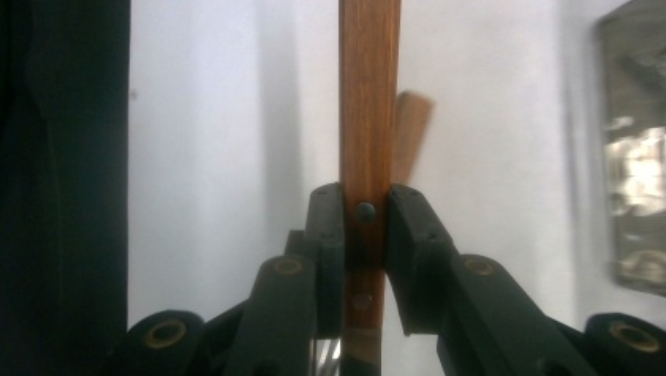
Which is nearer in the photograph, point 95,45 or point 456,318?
point 456,318

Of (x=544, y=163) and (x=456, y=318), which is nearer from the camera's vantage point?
(x=456, y=318)

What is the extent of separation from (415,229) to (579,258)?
15.9 centimetres

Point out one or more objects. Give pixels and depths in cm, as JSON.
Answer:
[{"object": "wooden handle", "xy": [367, 94], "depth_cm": 7.8}]

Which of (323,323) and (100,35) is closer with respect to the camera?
(323,323)

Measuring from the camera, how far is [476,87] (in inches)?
6.86

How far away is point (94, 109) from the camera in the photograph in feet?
0.490

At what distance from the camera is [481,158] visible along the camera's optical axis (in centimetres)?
17.3

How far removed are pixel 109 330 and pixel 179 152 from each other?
94mm

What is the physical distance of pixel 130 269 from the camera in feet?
0.460

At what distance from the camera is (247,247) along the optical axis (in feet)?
0.488

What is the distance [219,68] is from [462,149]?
0.121m

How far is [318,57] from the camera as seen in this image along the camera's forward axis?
15.9 centimetres

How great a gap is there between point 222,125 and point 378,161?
0.302ft

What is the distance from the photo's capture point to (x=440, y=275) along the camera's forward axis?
0.071 m

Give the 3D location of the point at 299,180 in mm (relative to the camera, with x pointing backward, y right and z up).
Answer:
(-154, -15, 3)

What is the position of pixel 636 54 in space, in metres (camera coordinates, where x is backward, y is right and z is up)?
(-0.169, 0.150, 0.066)

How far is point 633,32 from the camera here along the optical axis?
170 millimetres
